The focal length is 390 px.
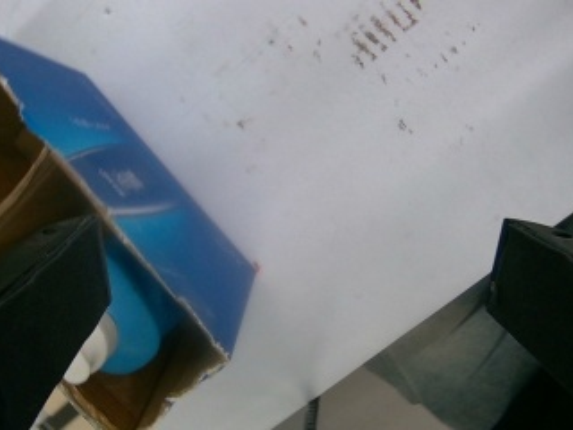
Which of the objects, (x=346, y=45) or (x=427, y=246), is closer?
(x=346, y=45)

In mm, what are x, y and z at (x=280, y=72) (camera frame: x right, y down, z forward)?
(-6, -127, 346)

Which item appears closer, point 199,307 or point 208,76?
point 199,307

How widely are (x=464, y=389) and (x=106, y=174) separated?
0.495m

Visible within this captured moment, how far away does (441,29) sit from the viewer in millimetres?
342

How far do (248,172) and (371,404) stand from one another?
53.6cm

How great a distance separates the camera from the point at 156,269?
0.211 metres

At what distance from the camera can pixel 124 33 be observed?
339 millimetres

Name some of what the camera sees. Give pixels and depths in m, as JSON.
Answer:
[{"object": "cardboard divider", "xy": [13, 210], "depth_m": 0.211}]

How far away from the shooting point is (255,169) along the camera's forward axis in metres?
0.361

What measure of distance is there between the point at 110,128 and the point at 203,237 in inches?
4.49

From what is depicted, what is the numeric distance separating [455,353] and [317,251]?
266mm

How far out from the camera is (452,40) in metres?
0.343

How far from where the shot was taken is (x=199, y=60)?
34.4cm

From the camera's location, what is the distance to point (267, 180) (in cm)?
36.3

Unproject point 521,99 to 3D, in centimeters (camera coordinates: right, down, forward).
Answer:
(20.4, -10.1, 35.3)

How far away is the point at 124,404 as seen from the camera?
0.836ft
